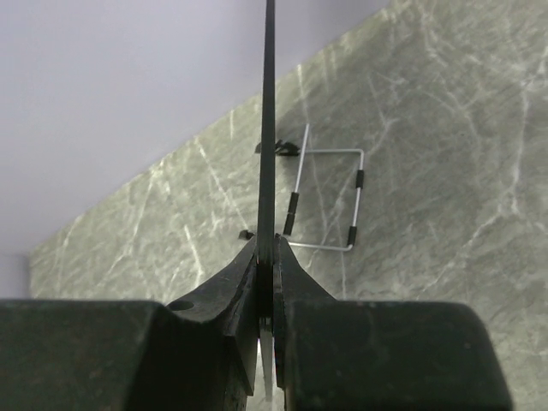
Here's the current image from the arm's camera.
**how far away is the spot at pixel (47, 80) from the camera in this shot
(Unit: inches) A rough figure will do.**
Looks like 19 in.

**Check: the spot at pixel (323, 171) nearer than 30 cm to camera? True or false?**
False

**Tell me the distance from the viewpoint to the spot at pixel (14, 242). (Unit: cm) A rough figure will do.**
79 cm, roughly.

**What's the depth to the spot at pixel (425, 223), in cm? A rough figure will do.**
The camera is 44 cm from the spot at pixel (425, 223).

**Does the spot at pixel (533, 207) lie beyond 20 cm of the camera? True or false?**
True

